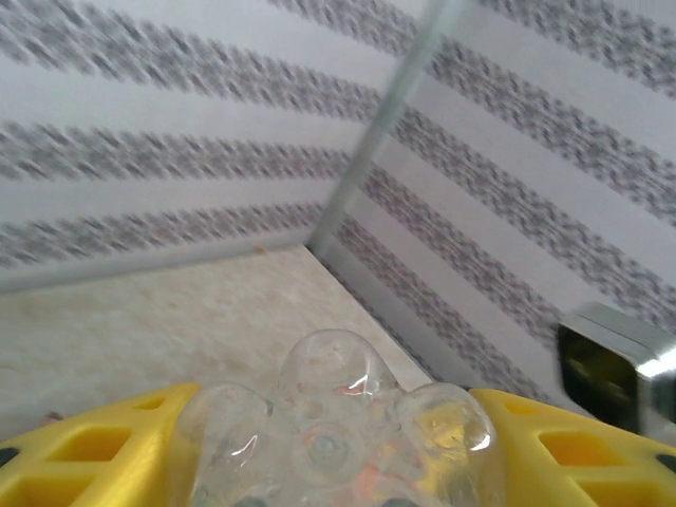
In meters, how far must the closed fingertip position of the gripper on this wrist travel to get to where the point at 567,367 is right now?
0.122

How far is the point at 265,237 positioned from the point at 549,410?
82.1cm

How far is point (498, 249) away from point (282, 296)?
40.3 cm

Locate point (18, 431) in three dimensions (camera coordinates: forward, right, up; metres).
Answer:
(0.428, -0.325, -0.182)

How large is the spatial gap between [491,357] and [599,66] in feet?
1.679

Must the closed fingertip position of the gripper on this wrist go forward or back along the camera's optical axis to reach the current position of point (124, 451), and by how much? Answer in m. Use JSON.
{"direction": "back", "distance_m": 0.030}

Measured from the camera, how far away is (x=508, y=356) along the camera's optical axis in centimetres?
76.0

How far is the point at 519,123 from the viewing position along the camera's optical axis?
688 millimetres

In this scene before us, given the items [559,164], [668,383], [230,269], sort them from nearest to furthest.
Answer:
[668,383] < [559,164] < [230,269]

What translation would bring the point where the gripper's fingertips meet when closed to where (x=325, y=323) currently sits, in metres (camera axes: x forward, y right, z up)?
(0.687, -0.010, -0.091)

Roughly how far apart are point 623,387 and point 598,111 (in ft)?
2.008

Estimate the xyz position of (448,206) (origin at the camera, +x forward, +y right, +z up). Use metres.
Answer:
(0.792, 0.224, 0.096)

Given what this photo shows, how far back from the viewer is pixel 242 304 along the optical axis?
721 mm

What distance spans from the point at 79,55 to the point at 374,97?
51.9 cm

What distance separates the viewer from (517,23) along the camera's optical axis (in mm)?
666

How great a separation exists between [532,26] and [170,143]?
587 mm

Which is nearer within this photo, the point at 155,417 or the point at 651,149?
the point at 155,417

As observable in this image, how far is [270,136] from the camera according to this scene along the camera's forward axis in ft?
2.278

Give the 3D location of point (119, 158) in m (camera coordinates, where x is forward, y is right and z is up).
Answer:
(0.540, -0.276, 0.128)

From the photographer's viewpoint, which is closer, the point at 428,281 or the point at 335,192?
the point at 428,281

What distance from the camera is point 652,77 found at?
571mm

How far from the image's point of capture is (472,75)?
28.51 inches

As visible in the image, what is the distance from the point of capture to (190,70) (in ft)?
1.716

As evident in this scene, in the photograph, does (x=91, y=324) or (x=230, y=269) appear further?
(x=230, y=269)

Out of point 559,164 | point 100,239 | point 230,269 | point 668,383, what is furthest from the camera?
point 230,269

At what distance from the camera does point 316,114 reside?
0.731 m

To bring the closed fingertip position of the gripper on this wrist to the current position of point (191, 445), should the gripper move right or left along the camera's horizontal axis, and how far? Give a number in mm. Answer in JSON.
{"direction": "left", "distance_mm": 27}
